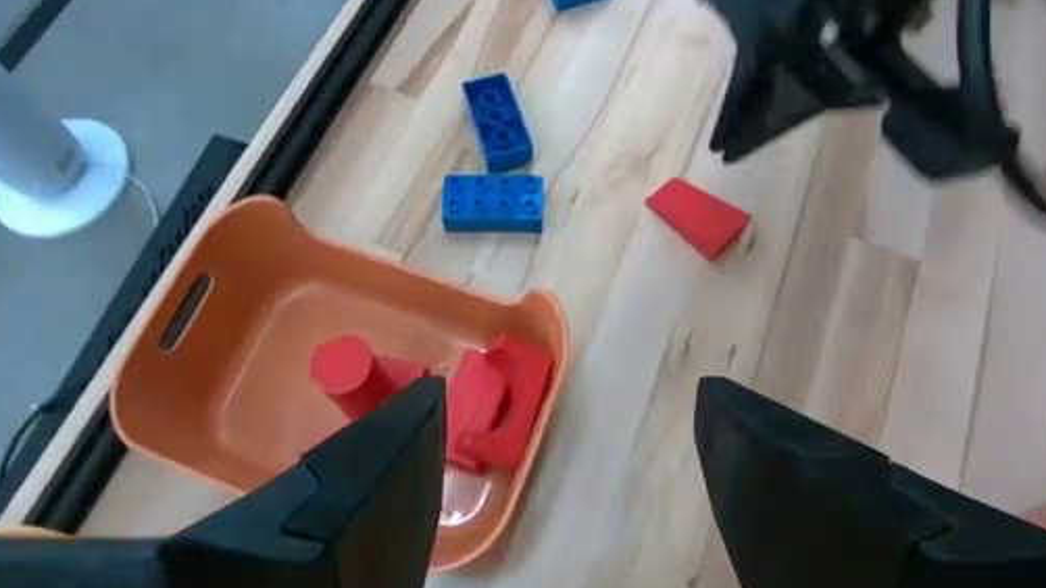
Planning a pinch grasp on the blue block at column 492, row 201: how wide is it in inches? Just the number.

1.4

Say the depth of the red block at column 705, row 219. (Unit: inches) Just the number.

16.9

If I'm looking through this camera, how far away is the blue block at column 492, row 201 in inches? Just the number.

16.8

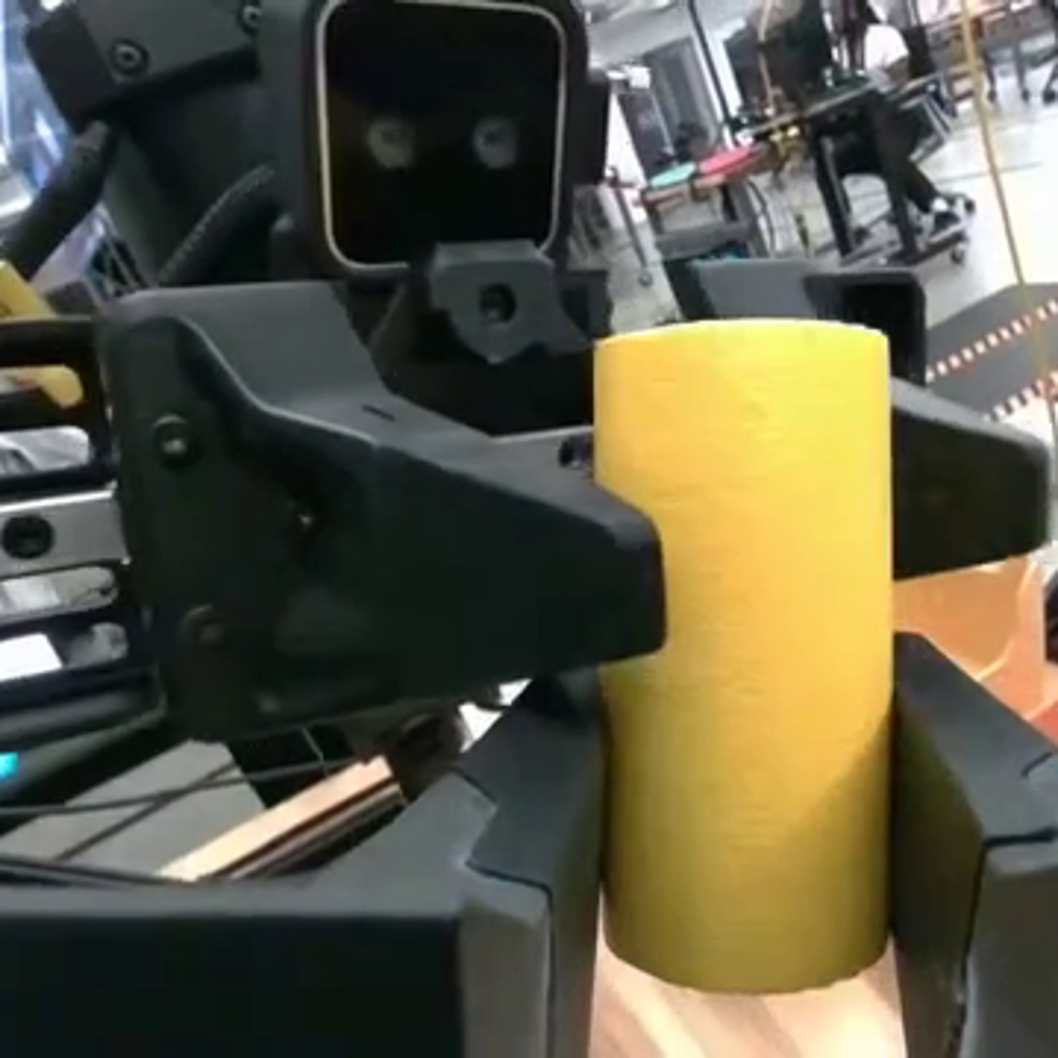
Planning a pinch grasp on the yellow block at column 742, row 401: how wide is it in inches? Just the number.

0.9

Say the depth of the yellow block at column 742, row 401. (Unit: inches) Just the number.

3.2

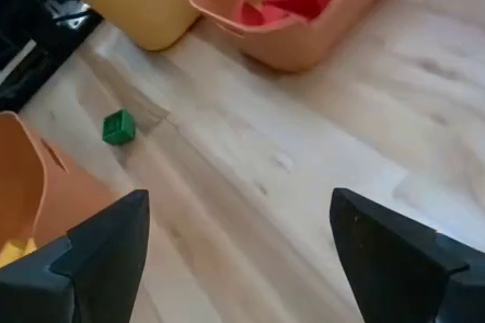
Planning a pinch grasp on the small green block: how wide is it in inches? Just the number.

1.6

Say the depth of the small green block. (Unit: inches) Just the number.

16.4

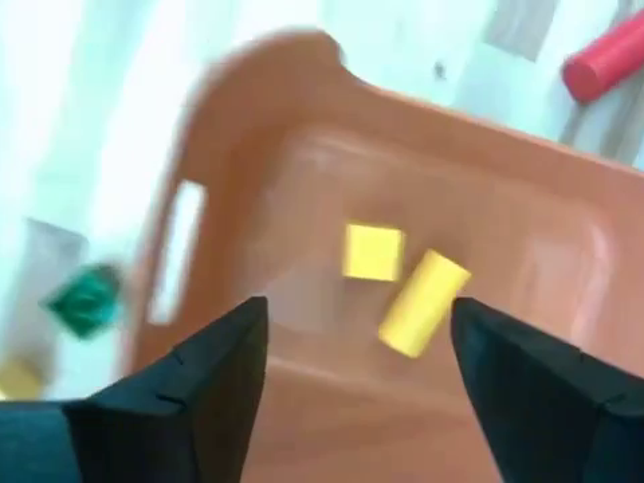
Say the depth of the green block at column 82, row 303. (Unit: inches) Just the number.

9.6

